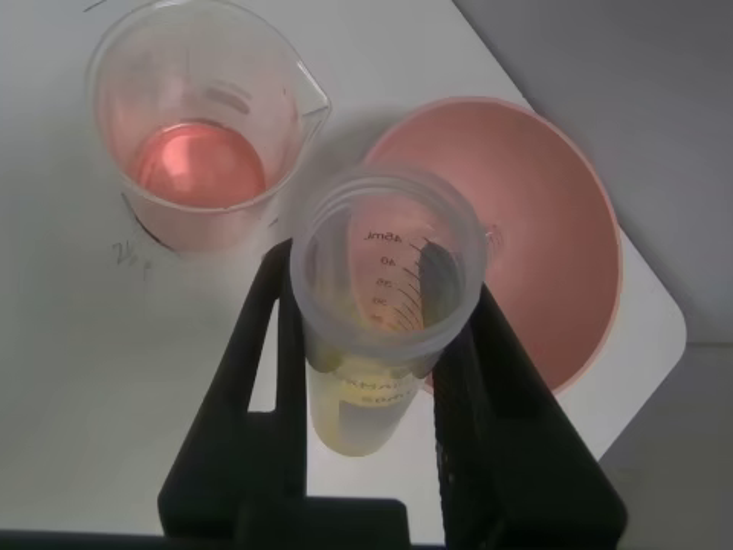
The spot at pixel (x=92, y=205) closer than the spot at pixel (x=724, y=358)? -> yes
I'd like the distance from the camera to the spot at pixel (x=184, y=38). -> 194 millimetres
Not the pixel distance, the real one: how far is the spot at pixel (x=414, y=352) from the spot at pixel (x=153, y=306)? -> 202 millimetres
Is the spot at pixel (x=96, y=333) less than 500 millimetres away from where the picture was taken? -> yes
